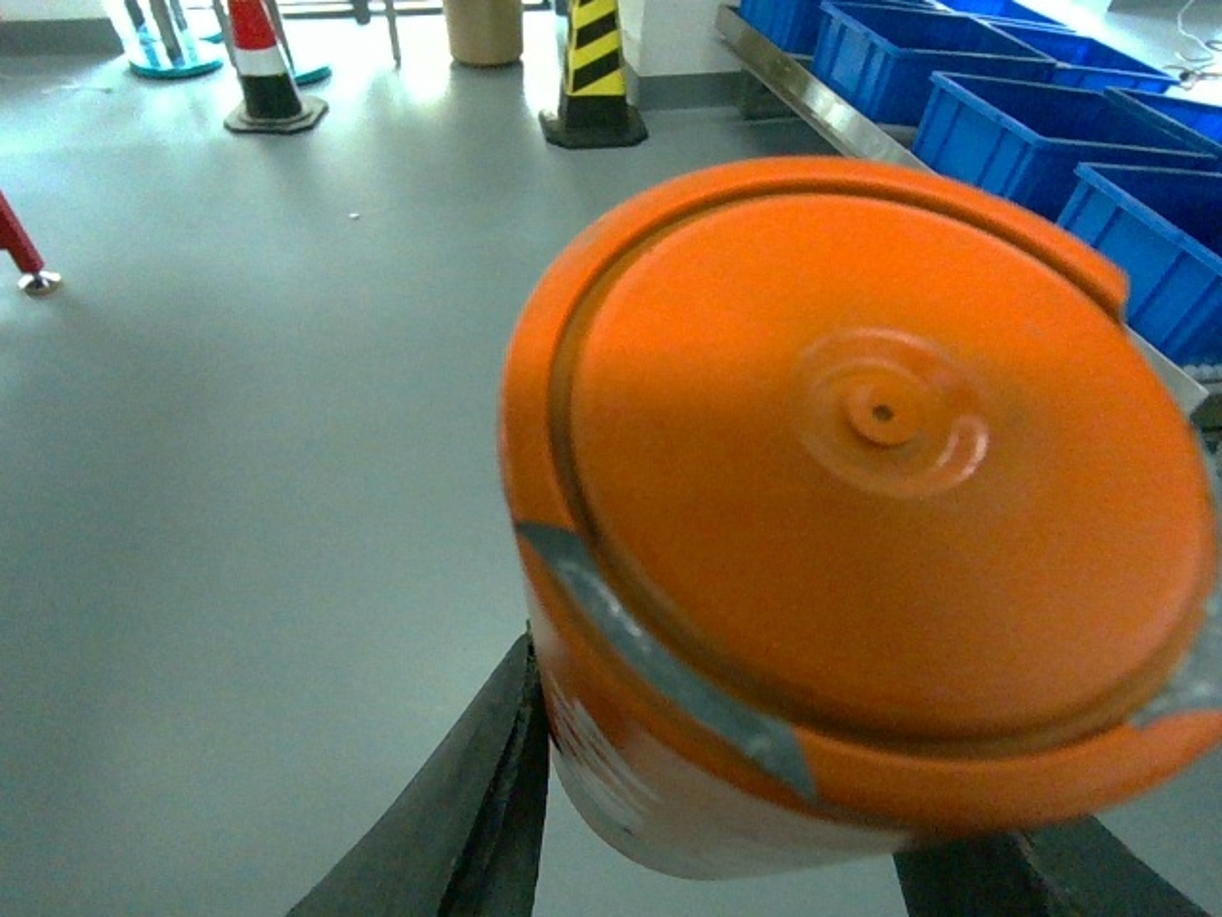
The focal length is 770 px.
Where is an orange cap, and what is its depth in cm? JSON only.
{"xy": [837, 405], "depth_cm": 7.4}
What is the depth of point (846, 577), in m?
0.072
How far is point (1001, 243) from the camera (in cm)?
7.3
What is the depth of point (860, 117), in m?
1.756
